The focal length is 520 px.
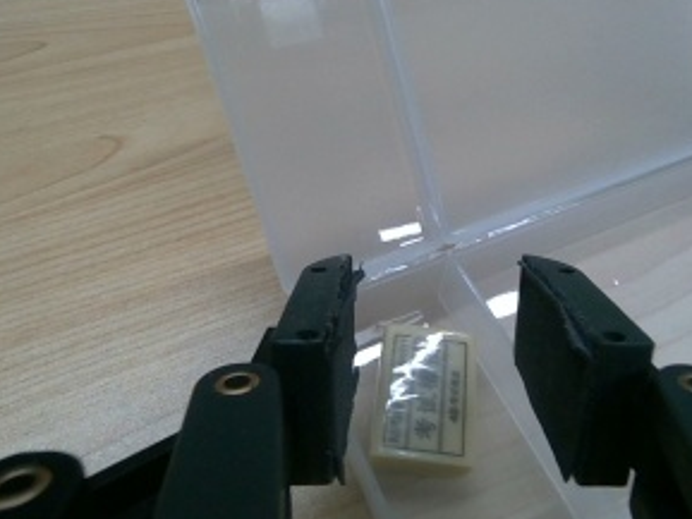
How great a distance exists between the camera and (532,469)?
120 mm

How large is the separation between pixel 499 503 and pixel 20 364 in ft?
0.399

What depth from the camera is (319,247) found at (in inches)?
4.93

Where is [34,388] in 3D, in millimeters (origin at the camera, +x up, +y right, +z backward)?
(-32, -76, -132)

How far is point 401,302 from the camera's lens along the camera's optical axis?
0.141 m

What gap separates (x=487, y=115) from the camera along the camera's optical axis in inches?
5.26

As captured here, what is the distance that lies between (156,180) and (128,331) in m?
0.053

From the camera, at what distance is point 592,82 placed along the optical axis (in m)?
0.142

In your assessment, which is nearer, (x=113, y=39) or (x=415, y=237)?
(x=415, y=237)

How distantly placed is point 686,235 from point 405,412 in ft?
0.374

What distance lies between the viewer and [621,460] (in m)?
0.072

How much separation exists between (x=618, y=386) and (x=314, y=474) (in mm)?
46

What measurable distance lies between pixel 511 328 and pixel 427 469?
0.047m

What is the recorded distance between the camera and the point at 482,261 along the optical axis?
144 millimetres

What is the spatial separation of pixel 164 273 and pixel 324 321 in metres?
0.086

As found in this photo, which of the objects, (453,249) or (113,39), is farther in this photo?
(113,39)

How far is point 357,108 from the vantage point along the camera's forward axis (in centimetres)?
12.3

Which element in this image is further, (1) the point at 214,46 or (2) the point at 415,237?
(2) the point at 415,237

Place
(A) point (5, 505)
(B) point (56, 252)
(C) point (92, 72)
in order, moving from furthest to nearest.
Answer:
1. (C) point (92, 72)
2. (B) point (56, 252)
3. (A) point (5, 505)

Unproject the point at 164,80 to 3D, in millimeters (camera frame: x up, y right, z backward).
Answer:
(66, -67, -199)

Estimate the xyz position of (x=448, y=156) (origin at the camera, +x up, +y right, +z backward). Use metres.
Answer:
(0.026, 0.027, -0.132)

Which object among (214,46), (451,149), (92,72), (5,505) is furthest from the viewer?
(92,72)

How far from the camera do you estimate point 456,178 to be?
0.439 feet
